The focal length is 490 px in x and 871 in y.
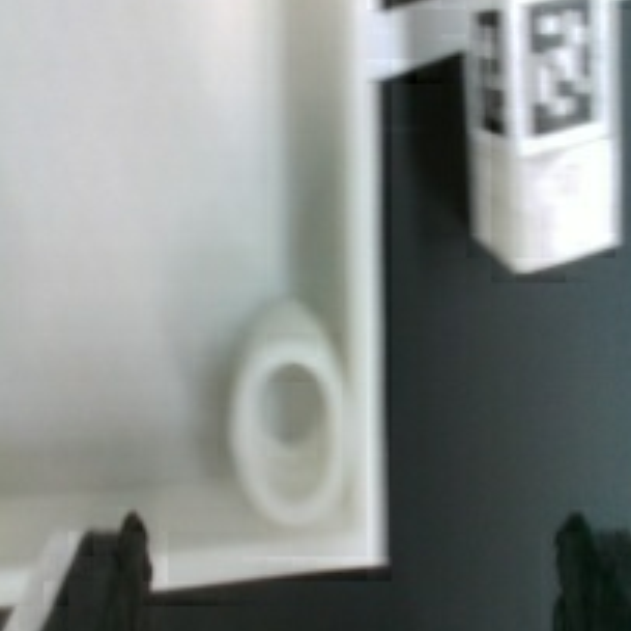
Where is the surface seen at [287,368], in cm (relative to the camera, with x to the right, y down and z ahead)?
(-1.0, 1.1, 17.8)

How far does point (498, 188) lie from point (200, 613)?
0.141 metres

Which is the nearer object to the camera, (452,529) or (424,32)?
(424,32)

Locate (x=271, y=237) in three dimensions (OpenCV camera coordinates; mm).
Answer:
(-16, -16, 177)

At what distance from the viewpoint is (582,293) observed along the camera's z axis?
179 millimetres

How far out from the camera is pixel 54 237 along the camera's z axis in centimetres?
17.1

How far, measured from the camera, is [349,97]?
0.163 m

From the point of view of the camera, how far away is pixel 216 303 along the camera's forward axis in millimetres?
179

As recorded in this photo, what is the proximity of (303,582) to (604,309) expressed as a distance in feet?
0.416

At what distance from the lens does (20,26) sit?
0.526 feet

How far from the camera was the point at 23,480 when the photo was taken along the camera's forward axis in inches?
7.17

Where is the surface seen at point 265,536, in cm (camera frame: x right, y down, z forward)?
(-1.7, 4.3, 17.2)

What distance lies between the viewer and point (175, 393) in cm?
18.2

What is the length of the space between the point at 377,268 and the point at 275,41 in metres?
0.056

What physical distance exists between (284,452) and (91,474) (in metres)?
0.071

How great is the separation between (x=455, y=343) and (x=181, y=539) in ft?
0.343

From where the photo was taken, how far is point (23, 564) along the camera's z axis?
167 mm

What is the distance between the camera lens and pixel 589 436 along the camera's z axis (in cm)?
18.9
